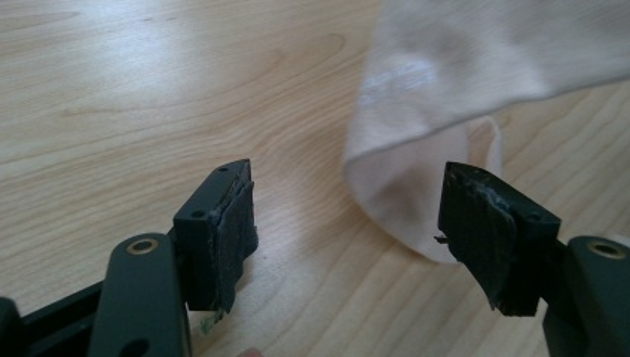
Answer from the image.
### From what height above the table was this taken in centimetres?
10.4 cm.

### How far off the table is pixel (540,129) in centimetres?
0.0 cm.

